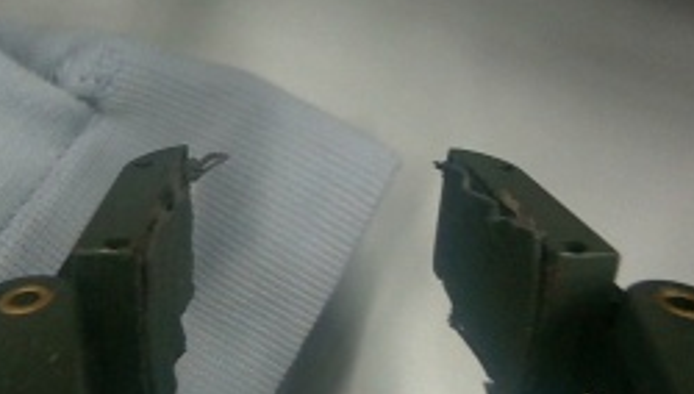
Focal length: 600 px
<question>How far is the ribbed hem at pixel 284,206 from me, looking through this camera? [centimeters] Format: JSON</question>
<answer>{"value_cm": 13.9}</answer>
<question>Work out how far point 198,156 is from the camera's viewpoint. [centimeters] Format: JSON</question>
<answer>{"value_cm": 13.6}</answer>
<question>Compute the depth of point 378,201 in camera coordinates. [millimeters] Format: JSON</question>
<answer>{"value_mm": 147}</answer>
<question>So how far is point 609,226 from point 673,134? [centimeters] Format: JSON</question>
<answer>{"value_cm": 3.3}</answer>
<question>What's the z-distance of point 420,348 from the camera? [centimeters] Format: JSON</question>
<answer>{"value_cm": 13.9}</answer>
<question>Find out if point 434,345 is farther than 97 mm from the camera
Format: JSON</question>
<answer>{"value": true}</answer>
